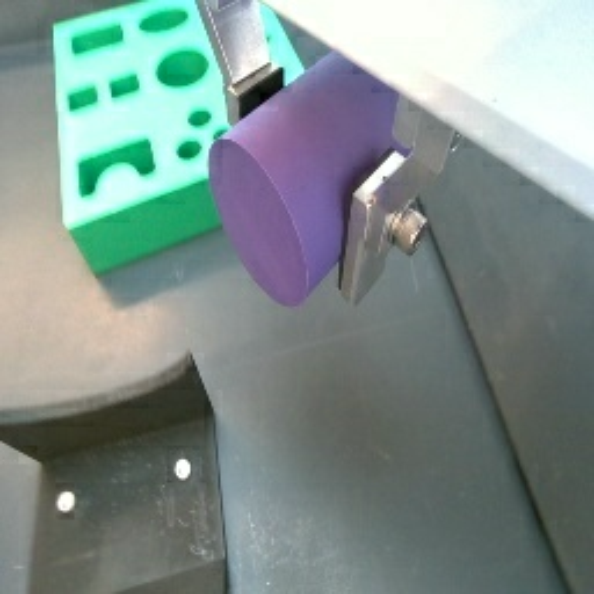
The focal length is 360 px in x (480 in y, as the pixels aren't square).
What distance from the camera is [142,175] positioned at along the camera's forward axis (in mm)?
339

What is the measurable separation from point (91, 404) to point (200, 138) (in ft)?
0.62

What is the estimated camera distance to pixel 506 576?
0.742 feet

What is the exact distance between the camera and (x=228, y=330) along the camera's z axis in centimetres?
29.6

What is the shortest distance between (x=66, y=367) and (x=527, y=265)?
1.170ft

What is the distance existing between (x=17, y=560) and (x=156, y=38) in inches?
14.31

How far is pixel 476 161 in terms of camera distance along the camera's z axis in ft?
1.01

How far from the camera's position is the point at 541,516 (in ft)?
0.77

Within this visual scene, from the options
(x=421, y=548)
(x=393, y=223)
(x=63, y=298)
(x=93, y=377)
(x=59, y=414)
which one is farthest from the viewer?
(x=63, y=298)

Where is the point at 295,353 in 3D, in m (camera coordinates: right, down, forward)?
(0.004, 0.034, 0.288)

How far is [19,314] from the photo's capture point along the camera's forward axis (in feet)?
0.99

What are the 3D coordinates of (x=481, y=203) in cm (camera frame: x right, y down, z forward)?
(15.9, -5.9, 29.9)

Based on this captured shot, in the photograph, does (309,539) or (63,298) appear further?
(63,298)

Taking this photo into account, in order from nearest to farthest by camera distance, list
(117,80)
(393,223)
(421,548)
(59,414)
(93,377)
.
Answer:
(393,223) → (59,414) → (421,548) → (93,377) → (117,80)

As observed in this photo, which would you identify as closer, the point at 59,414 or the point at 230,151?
the point at 230,151

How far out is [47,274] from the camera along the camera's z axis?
0.32m

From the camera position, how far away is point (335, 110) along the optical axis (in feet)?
0.38

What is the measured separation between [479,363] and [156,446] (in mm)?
248

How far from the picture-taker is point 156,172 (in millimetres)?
298

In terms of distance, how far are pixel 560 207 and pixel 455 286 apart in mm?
83

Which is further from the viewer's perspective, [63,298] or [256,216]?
[63,298]

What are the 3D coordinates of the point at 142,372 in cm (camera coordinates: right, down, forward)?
(-11.5, 4.4, 28.1)

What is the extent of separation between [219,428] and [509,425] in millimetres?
208
